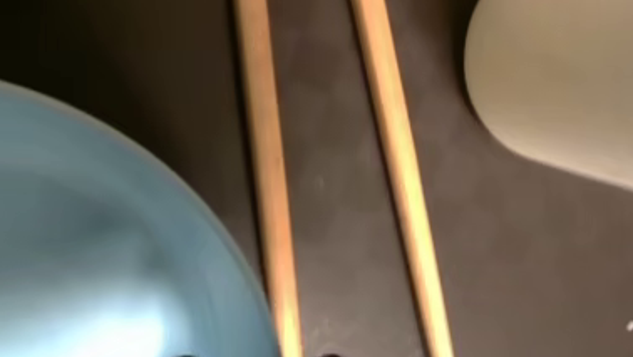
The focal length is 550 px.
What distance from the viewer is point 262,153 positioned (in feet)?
0.439

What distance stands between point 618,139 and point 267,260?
0.080 metres

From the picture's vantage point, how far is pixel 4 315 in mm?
108

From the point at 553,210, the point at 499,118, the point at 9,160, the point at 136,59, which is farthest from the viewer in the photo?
the point at 553,210

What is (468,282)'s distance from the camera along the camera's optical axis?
0.536 ft

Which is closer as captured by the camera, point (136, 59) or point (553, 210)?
point (136, 59)

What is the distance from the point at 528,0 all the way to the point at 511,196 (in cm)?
6.0

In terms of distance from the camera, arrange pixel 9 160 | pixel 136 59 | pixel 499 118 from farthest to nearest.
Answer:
pixel 499 118
pixel 136 59
pixel 9 160

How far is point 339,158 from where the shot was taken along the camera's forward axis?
0.145 meters

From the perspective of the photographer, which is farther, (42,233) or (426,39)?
(426,39)

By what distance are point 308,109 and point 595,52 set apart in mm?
63

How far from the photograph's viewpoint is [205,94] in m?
0.129

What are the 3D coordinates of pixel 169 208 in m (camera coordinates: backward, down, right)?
(-0.113, 0.006, -0.031)

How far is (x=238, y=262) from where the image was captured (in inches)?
4.82

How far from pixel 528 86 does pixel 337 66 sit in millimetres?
45

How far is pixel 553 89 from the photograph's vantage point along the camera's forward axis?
0.119 m

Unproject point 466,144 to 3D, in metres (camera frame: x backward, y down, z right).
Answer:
(-0.158, -0.009, 0.041)

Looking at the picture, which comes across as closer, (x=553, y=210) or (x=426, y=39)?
(x=426, y=39)

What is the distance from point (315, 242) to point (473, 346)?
6.1 centimetres

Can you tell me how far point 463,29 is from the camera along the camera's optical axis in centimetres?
15.3

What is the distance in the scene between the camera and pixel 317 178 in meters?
0.143

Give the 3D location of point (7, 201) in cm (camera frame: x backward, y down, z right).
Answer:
(-10.3, 0.5, -6.3)

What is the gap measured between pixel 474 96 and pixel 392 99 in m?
0.023
